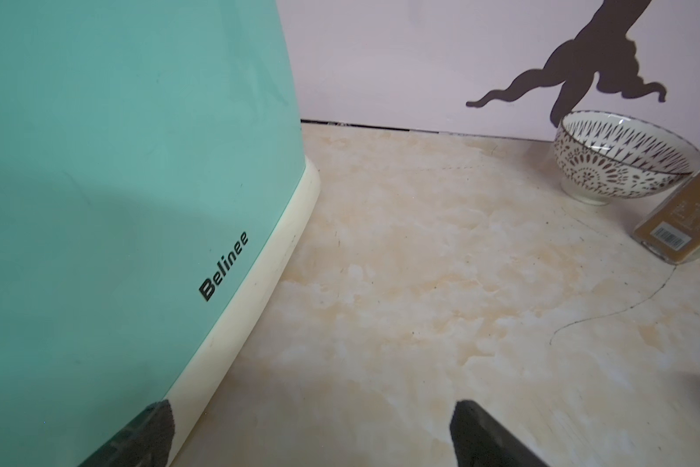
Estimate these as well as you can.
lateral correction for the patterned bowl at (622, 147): right
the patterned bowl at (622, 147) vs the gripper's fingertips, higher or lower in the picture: higher
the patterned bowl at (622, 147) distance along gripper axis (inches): 11
